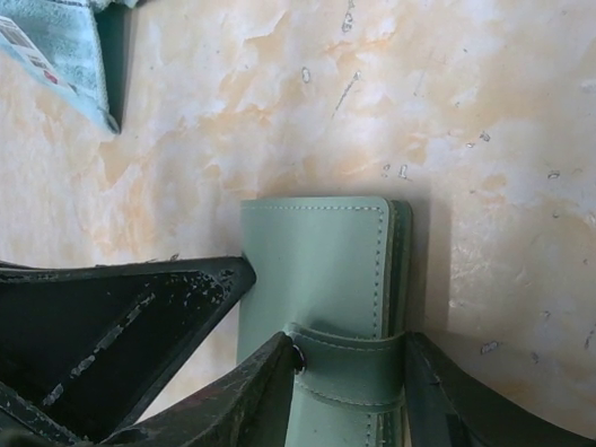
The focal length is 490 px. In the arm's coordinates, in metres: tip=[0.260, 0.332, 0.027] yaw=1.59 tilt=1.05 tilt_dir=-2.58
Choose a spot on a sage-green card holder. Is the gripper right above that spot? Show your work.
Sage-green card holder: pixel (325, 243)
Spot straight below the gripper: (350, 341)
Offset right in the image ≈ -0.011 m
Offset up in the image ≈ 0.030 m
Image right, in the arm's axes = (cos(yaw), sin(yaw)) = (cos(1.59), sin(1.59)) = (-0.019, 1.000)
Image up, in the arm's axes = (-sin(yaw), cos(yaw)) = (-1.000, -0.019)
Move = offset right × image right + offset up × image up = -0.011 × (-0.019, 1.000) + 0.030 × (-1.000, -0.019) = (-0.030, -0.012) m
Target = tip + move = (0.260, 0.332) + (-0.030, -0.012) = (0.230, 0.320) m
Length of the move = √((-0.030)² + (-0.012)²) = 0.032 m
Lined up (within 0.02 m)? 0.032 ≥ 0.02, so no
